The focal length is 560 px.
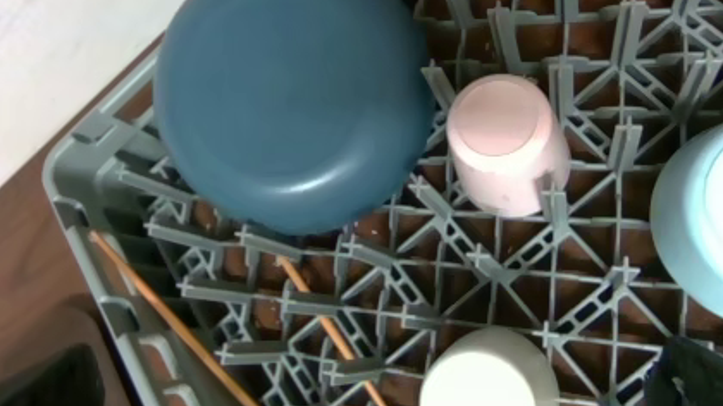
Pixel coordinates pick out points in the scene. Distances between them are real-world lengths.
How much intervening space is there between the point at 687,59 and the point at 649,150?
0.063 metres

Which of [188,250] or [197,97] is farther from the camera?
[188,250]

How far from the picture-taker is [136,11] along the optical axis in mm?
524

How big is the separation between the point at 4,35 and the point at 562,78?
1.479ft

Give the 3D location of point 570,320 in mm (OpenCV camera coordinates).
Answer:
(132, 74, 353)

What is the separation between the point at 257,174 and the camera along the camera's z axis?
355mm

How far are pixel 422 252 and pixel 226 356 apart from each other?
15.2cm

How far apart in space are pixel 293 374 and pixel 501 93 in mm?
246

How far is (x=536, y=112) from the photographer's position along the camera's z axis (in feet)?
0.969

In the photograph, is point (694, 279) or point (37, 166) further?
point (37, 166)

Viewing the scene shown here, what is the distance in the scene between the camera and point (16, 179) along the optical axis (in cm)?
58.0

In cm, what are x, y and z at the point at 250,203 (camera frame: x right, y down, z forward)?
(-7.2, 0.0, 36.2)

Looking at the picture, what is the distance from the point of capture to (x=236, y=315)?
434 mm

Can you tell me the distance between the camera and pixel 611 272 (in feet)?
1.122

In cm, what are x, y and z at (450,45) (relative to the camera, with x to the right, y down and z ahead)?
(6.8, -12.1, 42.3)

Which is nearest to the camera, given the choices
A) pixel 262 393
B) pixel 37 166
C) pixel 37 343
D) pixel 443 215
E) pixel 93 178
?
pixel 443 215

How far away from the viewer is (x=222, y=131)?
358 mm

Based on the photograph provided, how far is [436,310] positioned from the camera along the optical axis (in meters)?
0.383

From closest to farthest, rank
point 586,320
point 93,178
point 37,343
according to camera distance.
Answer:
point 586,320, point 93,178, point 37,343

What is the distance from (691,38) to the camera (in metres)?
0.367

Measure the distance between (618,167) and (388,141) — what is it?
0.480 ft

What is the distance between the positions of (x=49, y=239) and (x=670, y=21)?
56.4cm

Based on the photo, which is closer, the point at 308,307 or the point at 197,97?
the point at 197,97
